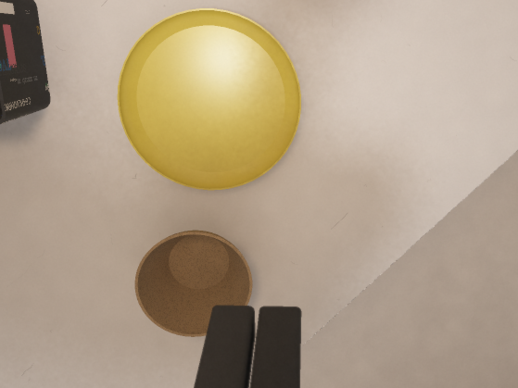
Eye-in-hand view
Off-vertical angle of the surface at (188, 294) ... 26°
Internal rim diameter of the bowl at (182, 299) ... 92 millimetres
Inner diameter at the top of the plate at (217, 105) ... 148 millimetres
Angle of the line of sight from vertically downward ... 17°
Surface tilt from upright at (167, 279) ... 26°
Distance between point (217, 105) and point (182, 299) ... 180 millimetres
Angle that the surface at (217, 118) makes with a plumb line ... 90°
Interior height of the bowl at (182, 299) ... 47 millimetres
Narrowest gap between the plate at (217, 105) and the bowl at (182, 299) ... 35 millimetres
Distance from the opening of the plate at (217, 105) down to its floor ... 12 millimetres
